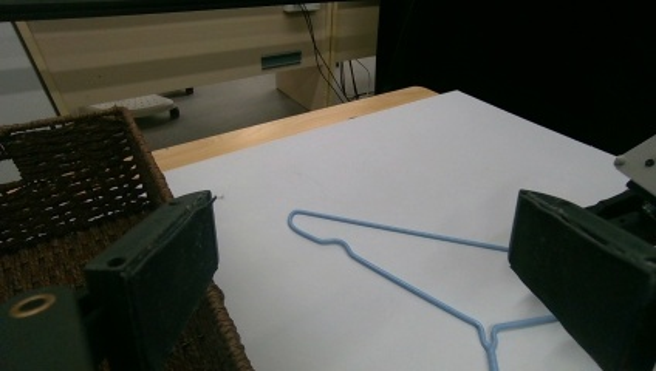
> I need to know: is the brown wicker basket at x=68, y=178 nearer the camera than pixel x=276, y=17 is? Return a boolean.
True
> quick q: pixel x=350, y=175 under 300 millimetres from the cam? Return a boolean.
False
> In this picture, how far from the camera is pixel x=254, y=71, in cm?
Approximately 156.7 centimetres
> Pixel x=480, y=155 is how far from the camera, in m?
Approximately 0.499 metres
